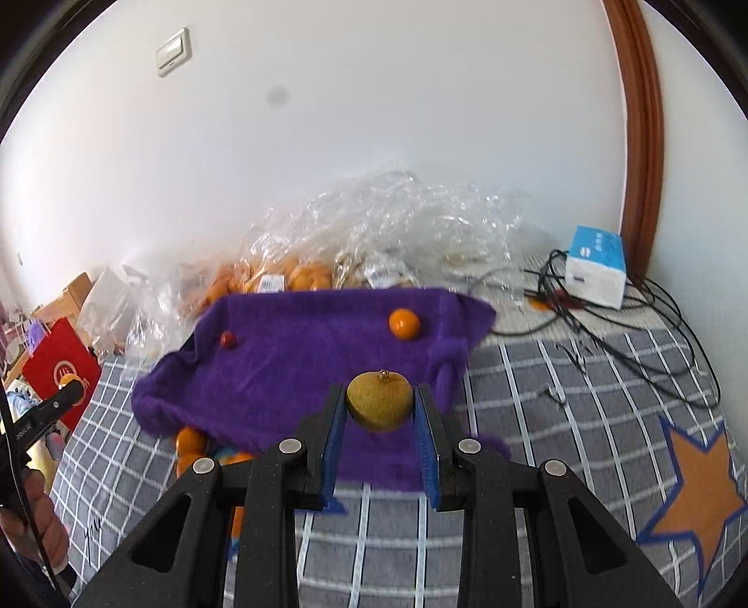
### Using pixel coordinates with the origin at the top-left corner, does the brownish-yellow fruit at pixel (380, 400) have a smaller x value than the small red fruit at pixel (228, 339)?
no

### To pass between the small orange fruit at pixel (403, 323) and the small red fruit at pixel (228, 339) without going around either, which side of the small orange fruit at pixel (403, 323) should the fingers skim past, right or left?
left

